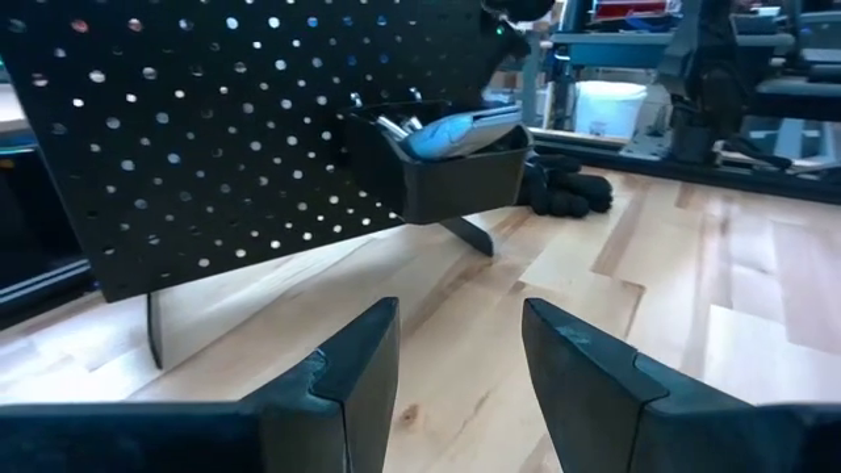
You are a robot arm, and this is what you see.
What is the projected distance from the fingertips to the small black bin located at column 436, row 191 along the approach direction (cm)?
13.9

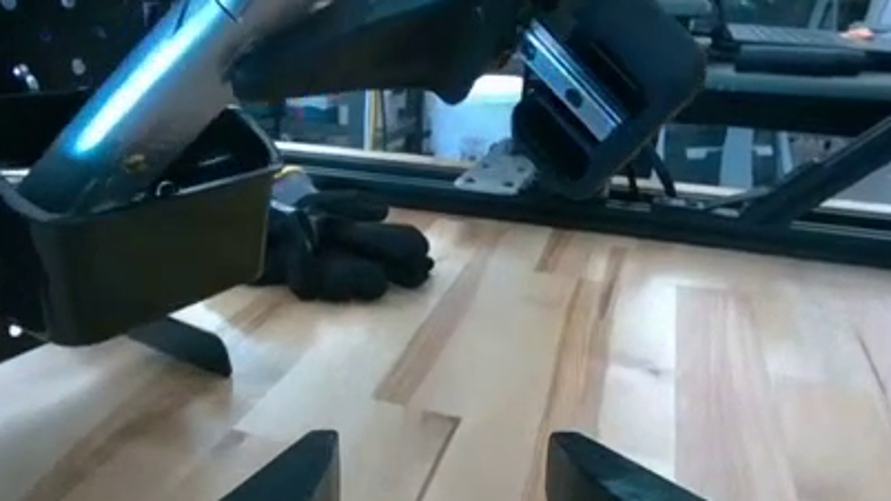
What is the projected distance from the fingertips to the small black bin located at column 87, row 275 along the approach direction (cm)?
9.8

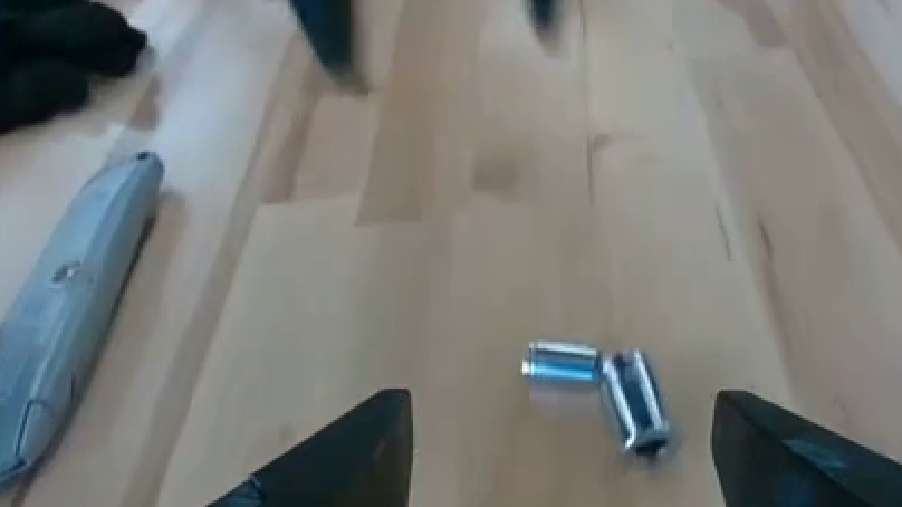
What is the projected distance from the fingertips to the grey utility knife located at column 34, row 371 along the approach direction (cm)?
10.5

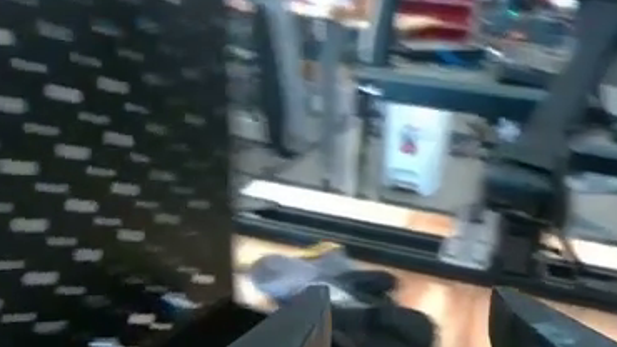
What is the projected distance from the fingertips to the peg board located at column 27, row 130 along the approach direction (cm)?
11.0

